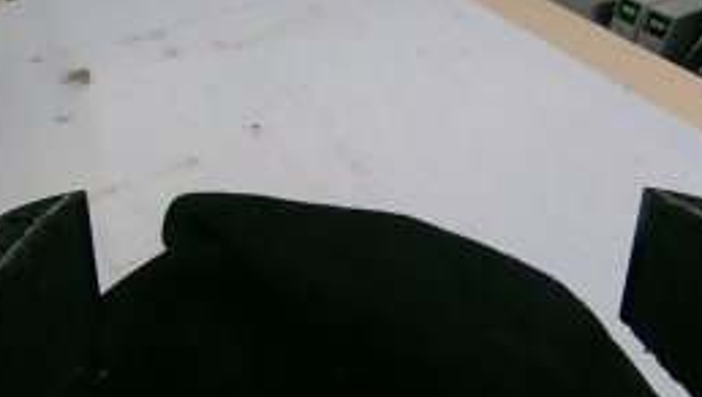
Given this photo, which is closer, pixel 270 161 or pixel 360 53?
pixel 270 161

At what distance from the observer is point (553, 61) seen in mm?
458

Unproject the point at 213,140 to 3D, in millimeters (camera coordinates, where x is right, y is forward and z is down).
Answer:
(-90, 380, -38)

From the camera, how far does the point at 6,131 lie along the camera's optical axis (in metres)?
0.383

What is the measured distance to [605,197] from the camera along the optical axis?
34.8 cm

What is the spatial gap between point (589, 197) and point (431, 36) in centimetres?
20.3

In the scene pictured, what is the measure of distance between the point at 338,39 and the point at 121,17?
0.200m

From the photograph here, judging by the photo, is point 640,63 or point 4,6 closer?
point 640,63

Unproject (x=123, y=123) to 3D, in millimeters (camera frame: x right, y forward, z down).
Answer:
(-156, 392, -51)

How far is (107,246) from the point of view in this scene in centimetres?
30.8

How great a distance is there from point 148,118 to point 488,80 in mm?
244

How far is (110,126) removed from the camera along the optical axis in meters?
0.388

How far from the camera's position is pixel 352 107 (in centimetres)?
40.8

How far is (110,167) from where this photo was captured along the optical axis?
35.7 centimetres

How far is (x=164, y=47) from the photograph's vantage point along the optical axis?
46.8 centimetres

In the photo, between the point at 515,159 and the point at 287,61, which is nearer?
the point at 515,159

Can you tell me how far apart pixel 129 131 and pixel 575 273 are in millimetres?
284

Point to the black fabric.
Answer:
(357, 368)
